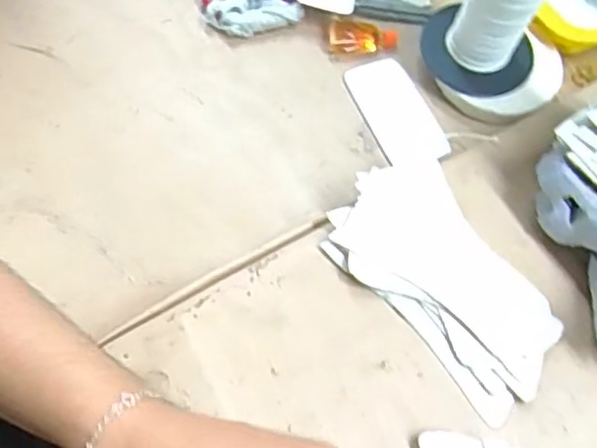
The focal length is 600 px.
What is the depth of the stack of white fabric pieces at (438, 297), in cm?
40.7
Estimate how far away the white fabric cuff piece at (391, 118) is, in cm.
50.5
